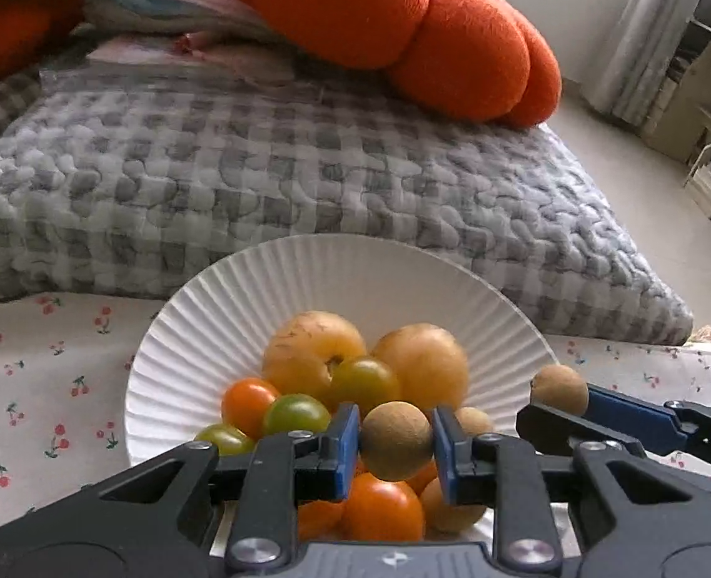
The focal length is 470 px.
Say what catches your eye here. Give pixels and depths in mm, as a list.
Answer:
- white ribbed plate [309,274]: 258 mm

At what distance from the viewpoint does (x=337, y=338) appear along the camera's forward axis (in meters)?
0.211

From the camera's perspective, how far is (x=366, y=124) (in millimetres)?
329

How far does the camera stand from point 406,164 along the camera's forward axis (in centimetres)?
29.9

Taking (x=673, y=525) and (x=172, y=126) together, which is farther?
(x=172, y=126)

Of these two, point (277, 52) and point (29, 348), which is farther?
point (277, 52)

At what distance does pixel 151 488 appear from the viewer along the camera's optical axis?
80 mm

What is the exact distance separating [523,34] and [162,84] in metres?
0.310

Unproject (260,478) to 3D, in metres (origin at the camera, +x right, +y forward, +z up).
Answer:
(-0.018, 0.081, -0.035)

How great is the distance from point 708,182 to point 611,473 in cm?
202.0

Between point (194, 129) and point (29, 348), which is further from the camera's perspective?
point (194, 129)

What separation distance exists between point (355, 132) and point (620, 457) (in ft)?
0.921

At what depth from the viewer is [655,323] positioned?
0.320 meters

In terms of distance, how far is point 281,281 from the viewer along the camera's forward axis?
25.1cm

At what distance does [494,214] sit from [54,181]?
0.918ft

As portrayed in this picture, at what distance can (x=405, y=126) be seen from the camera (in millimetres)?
340

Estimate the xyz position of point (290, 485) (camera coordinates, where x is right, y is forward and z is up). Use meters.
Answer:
(-0.013, 0.080, -0.036)

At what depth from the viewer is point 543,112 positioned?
388 millimetres
